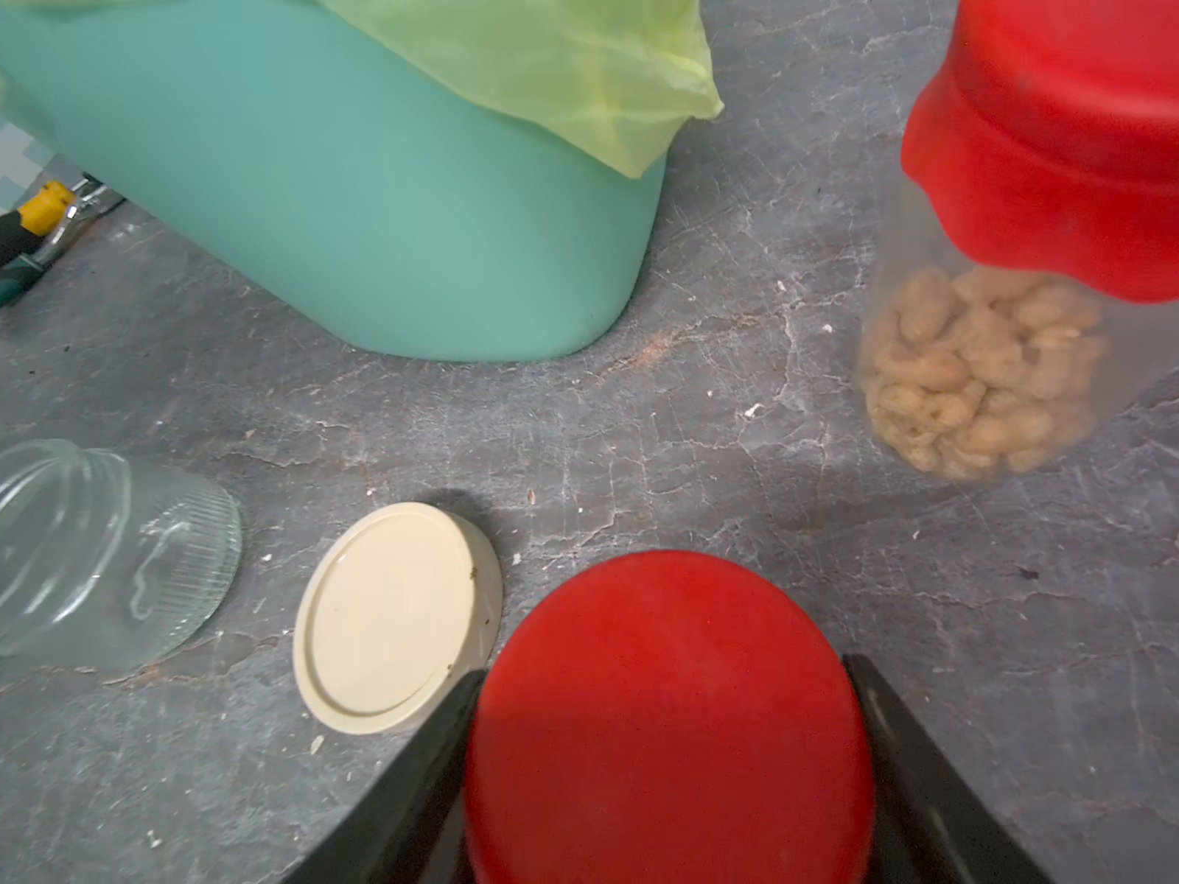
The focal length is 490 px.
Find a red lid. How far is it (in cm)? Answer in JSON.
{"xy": [668, 738], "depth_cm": 7.5}
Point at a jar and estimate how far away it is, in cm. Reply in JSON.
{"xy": [99, 541], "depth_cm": 19.1}
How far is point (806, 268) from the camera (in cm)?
22.6
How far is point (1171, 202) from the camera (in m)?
0.075
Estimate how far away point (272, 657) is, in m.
0.217
